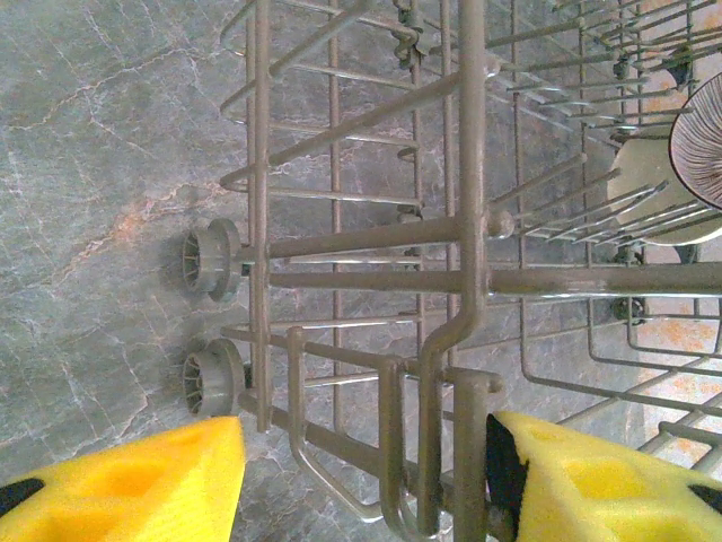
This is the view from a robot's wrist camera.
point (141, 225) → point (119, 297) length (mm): 32
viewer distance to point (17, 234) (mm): 163
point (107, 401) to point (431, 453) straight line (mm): 145
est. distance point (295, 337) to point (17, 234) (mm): 113
